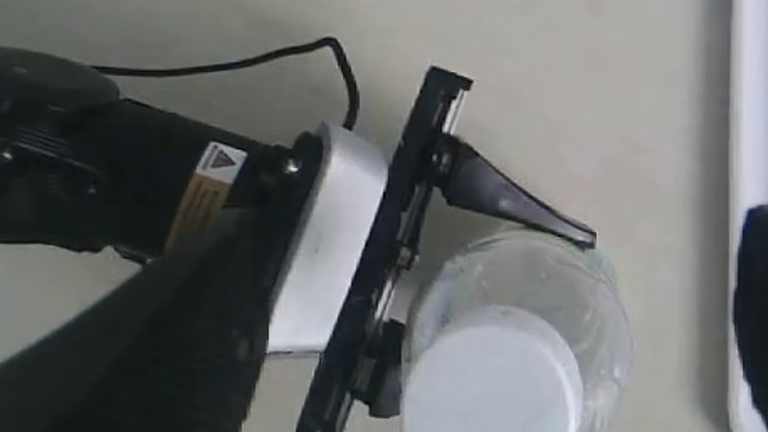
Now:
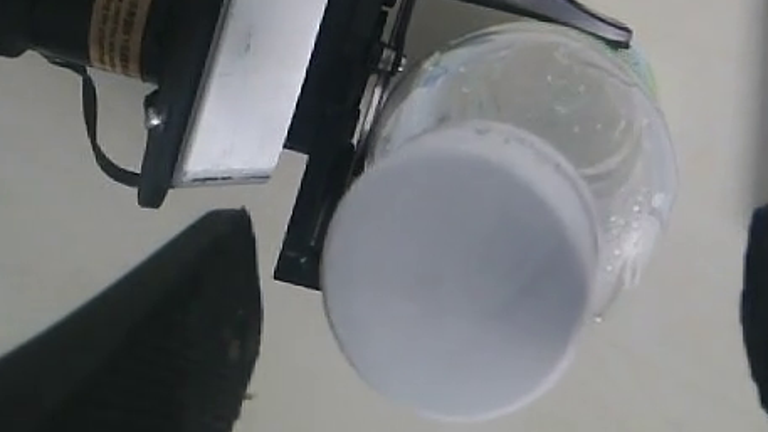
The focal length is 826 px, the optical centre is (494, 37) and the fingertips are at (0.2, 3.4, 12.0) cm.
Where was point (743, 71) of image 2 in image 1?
[685, 269]
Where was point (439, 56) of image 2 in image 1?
[459, 258]
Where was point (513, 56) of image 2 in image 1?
[515, 258]
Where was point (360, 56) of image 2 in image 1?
[384, 254]
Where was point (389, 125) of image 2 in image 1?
[425, 307]
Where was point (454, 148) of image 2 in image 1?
[490, 324]
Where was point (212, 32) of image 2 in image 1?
[290, 238]
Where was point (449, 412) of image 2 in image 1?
out of view
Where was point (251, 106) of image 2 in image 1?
[315, 296]
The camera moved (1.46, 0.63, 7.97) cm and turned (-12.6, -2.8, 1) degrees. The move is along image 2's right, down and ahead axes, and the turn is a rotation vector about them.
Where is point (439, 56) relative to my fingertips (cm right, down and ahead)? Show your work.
Match in image 1: (459, 258)
Lens distortion: small
Corrected for the turn = (459, 258) rotated by (12.6, 2.8, -1) degrees = (502, 71)
Parallax in x = 502 − 439 = 63 px
Pixels from centre = 502 − 494 = 8 px
Depth = (focal length × move right − pixels from centre × move ahead) / parallax = (826 × 1.46 − 8 × 7.97) / 63 = (1205.96 − 63.76) / 63 = 1142.2 / 63 = 18.1 cm
Right of the camera = (x − centre x) × depth / focal length = (439 − 494) × 18.1 / 826 = -1.2 cm
Down from the camera = (y − centre y) × depth / focal length = (56 − 37) × 18.1 / 826 = 0.4 cm
From the fingertips = (right, down, depth) − fingertips = (-1.2, 0.4, 18.1) − (0.2, 3.4, 12.0) = (-1.4, -3.0, 6.1) cm
Between the fingers? no
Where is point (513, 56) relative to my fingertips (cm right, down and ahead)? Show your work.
Match in image 1: (515, 258)
Lens distortion: small
Corrected for the turn = (515, 258) rotated by (12.6, 2.8, -1) degrees = (556, 71)
Parallax in x = 556 − 513 = 43 px
Pixels from centre = 556 − 494 = 62 px
Depth = (focal length × move right − pixels from centre × move ahead) / parallax = (826 × 1.46 − 62 × 7.97) / 43 = (1205.96 − 494.14) / 43 = 711.82 / 43 = 16.6 cm
Right of the camera = (x − centre x) × depth / focal length = (513 − 494) × 16.6 / 826 = 0.4 cm
Down from the camera = (y − centre y) × depth / focal length = (56 − 37) × 16.6 / 826 = 0.4 cm
From the fingertips = (right, down, depth) − fingertips = (0.4, 0.4, 16.6) − (0.2, 3.4, 12.0) = (0.2, -3.0, 4.6) cm
Between the fingers? no
